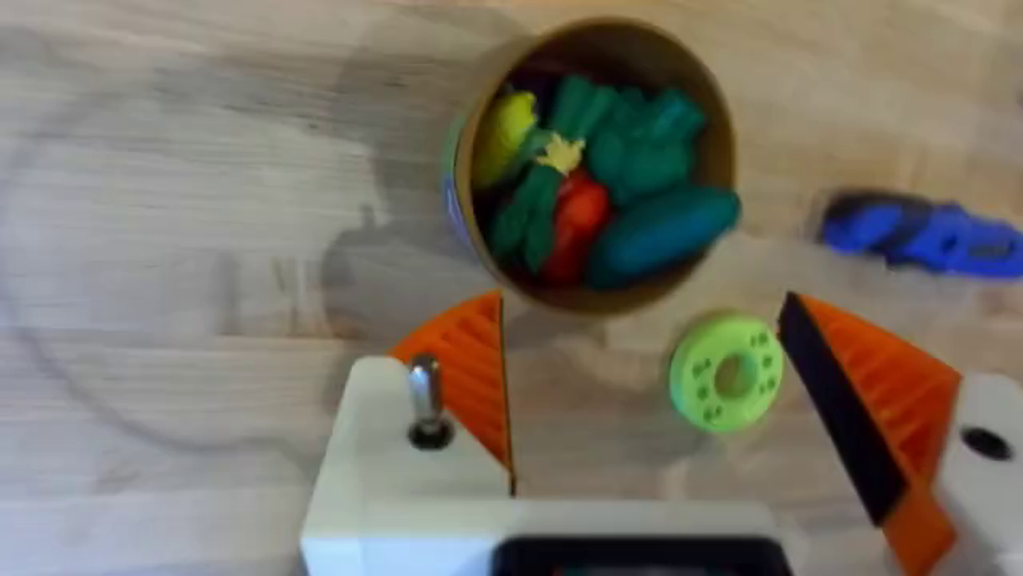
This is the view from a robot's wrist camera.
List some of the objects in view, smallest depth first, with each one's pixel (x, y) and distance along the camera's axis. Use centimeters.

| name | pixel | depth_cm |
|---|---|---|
| yellow toy vegetable | [509, 122] | 25.3 |
| brown cardboard container | [644, 55] | 27.2 |
| green toy vegetable | [523, 229] | 27.5 |
| green toy vegetable | [643, 148] | 27.5 |
| green toy vegetable | [662, 231] | 27.5 |
| red toy vegetable | [582, 208] | 29.7 |
| lime green ring | [694, 364] | 40.9 |
| blue tool | [902, 229] | 42.0 |

